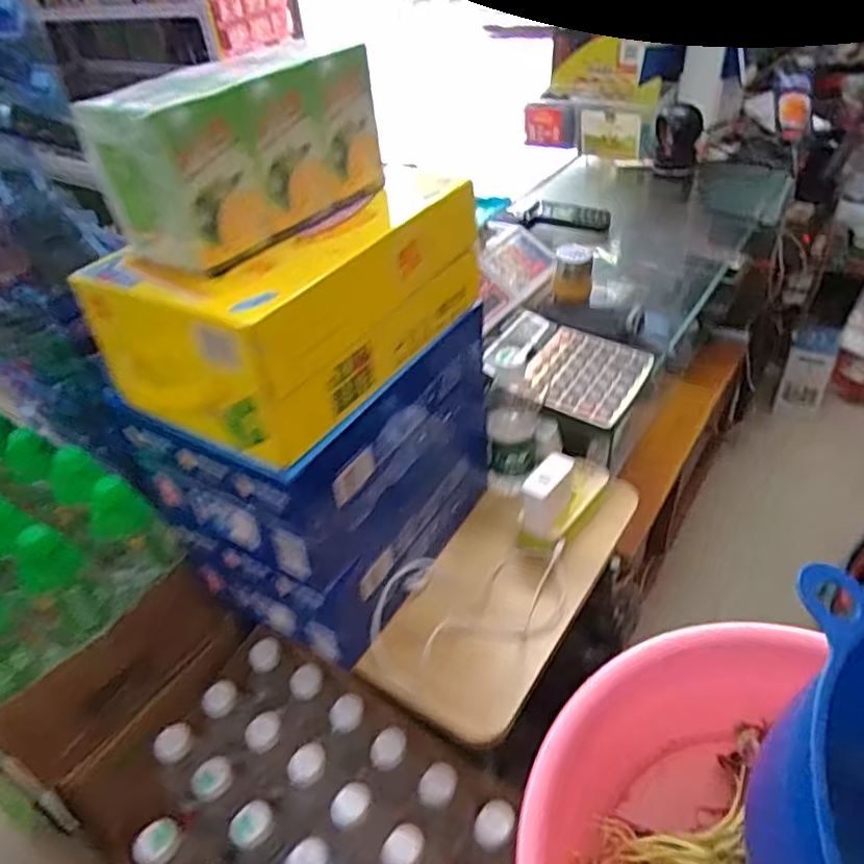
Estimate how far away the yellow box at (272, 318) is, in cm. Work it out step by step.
Opposite edges: (110, 379), (479, 265)
Real size ≈ 31.6 cm
Size in the image = √((479 - 110)² + (379 - 265)²) = 386 px
Focal length ≈ 650 px
Depth = focal length · real size / size in the image = 650 · 31.6 / 386 = 53.2 cm
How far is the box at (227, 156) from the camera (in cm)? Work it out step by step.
Opposite edges: (103, 195), (374, 108)
Real size ≈ 20.3 cm
Size in the image = √((374 - 103)² + (195 - 108)²) = 285 px
Depth = focal length · real size / size in the image = 650 · 20.3 / 285 = 46.3 cm
